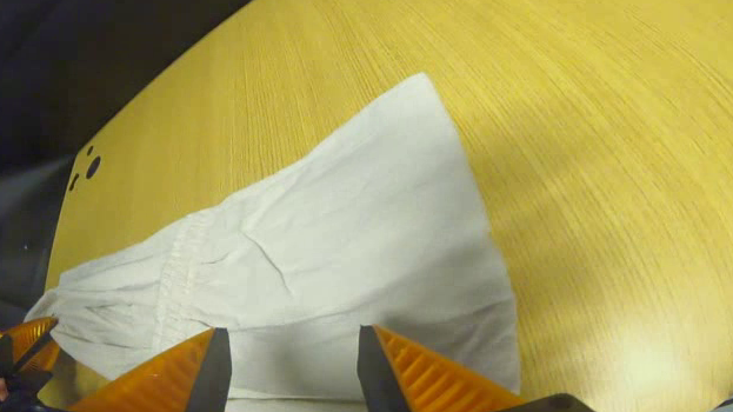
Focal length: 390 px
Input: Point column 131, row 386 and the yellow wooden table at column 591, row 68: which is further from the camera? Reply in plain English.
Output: The yellow wooden table at column 591, row 68, I'd say.
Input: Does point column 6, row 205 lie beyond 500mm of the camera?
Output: yes
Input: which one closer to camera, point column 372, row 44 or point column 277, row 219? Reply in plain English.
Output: Point column 277, row 219.
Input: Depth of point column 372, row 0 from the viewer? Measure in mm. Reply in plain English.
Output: Looks like 368mm.
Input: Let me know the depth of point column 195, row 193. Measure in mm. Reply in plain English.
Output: Roughly 372mm from the viewpoint.
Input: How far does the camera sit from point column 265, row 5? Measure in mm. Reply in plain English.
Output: Around 490mm.
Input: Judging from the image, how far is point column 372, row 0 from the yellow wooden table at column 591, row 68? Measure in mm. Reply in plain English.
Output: They're about 265mm apart.
